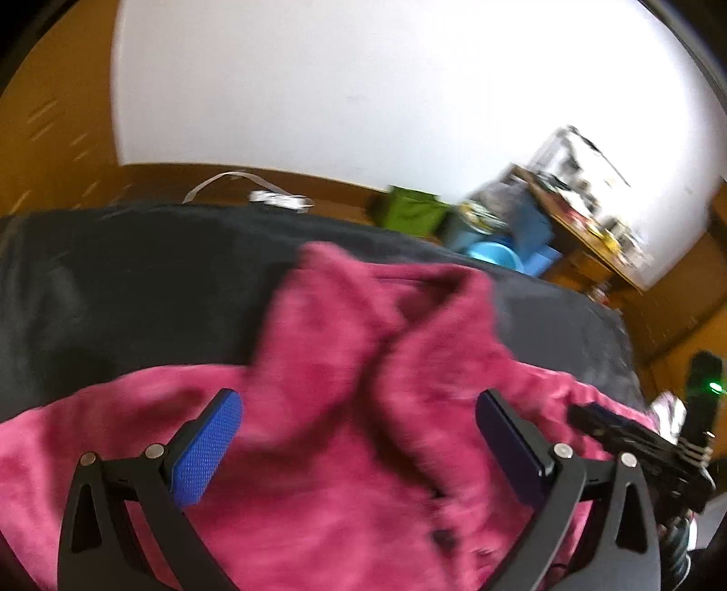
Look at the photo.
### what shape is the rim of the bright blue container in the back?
round, looks oval from here

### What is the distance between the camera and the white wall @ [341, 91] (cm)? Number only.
93.6

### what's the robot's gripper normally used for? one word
grasping

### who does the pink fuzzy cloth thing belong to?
can't tell from the photo

